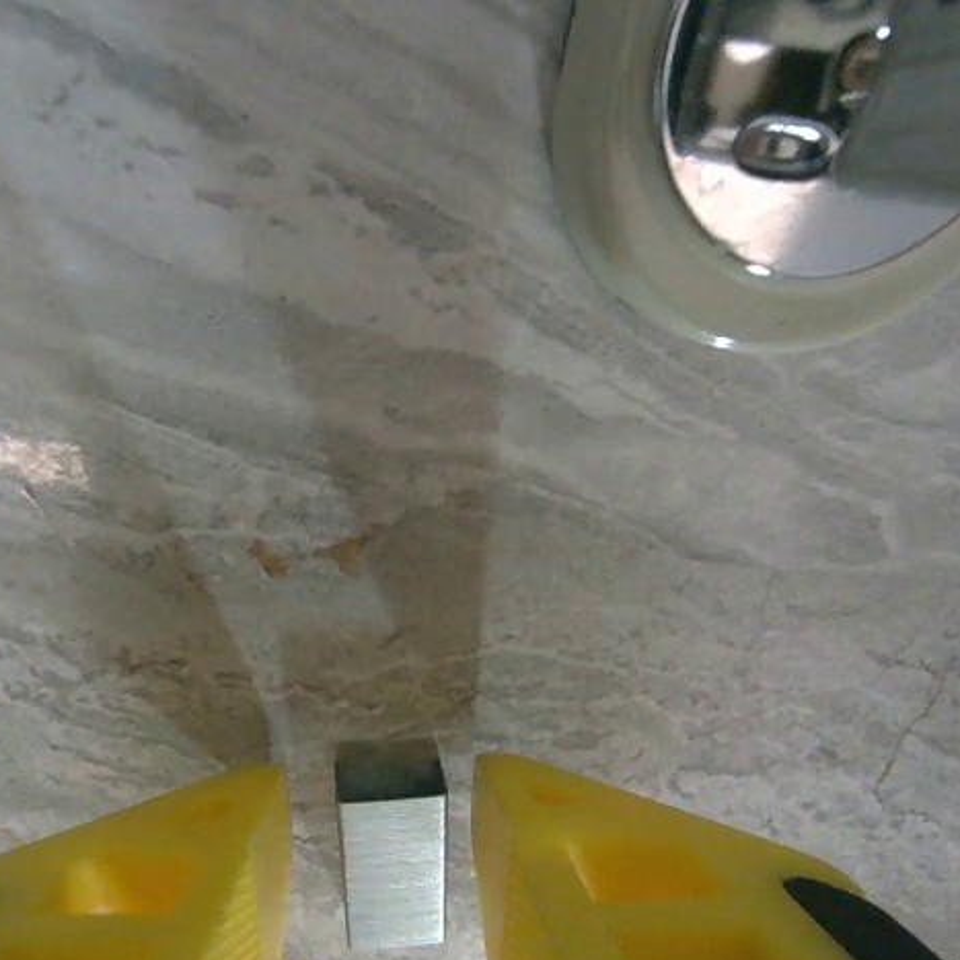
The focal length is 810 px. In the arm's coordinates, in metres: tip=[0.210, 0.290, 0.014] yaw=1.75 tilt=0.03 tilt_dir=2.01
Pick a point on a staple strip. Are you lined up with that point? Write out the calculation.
Staple strip: at (391, 874)
Where the gripper would land: (383, 798)
Offset right in the picture ≈ 0.000 m
Offset up in the picture ≈ -0.011 m
Picture right, in the arm's axes = (cos(yaw), sin(yaw)) = (cos(1.75), sin(1.75)) = (-0.178, 0.984)
Picture up, in the arm's axes = (-sin(yaw), cos(yaw)) = (-0.984, -0.178)
Move = offset right · picture right + offset up · picture up = 0.000 · (-0.178, 0.984) + (-0.011) · (-0.984, -0.178) = (0.011, 0.002) m
Target = tip + move = (0.210, 0.290) + (0.011, 0.002) = (0.221, 0.292) m
Length of the move = √(0.011² + 0.002²) = 0.011 m
Lined up (within 0.02 m)? 0.011 < 0.02, so yes
